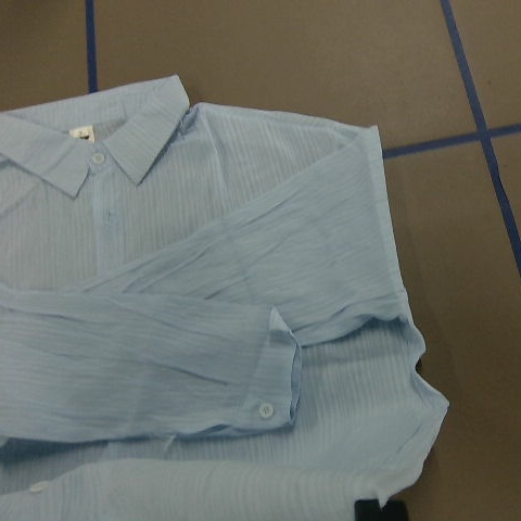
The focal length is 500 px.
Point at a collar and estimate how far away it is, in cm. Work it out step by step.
Location: (29, 135)
Opposite edges: (12, 160), (177, 125)
Size in the image = √((177 - 12)² + (160 - 125)²) = 169 px
Actual size ≈ 17.7 cm
Distance = focal length × actual size / size in the image = 500 × 17.7 / 169 = 52.4 cm
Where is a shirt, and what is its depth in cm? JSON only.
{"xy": [206, 344], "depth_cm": 45.8}
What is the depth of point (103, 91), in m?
0.549
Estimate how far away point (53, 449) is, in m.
0.438
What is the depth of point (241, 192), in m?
0.499
